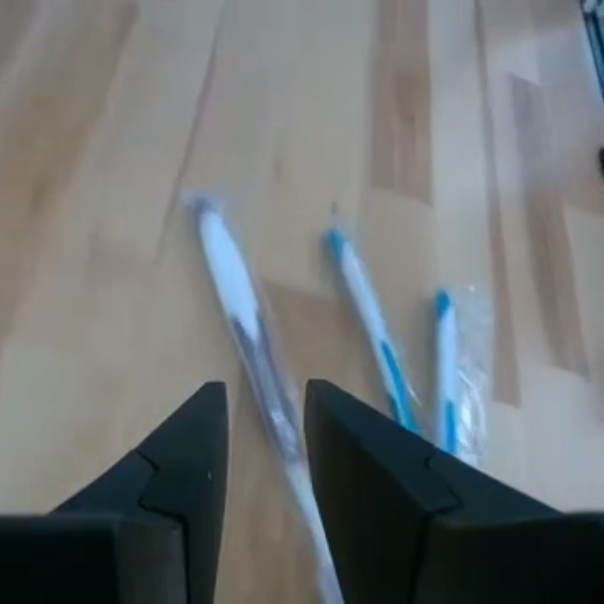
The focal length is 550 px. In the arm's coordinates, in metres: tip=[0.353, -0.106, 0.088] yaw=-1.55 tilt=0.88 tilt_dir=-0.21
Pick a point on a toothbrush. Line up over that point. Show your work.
Toothbrush: at (358, 282)
Where the gripper would land: (177, 488)
Error right in the image ≈ 0.075 m
Error up in the image ≈ 0.089 m
Image right, in the arm's axes = (cos(yaw), sin(yaw)) = (cos(-1.55), sin(-1.55)) = (0.021, -1.000)
Image up, in the arm's axes = (-sin(yaw), cos(yaw)) = (1.000, 0.021)
Move = error right · image right + error up · image up = 0.075 · (0.021, -1.000) + 0.089 · (1.000, 0.021) = (0.091, -0.073) m
Goal = tip + move = (0.353, -0.106) + (0.091, -0.073) = (0.444, -0.179) m
Distance to move = √(0.091² + (-0.073)²) = 0.117 m
Lined up to begin with (within 0.02 m)? 0.117 ≥ 0.02, so no
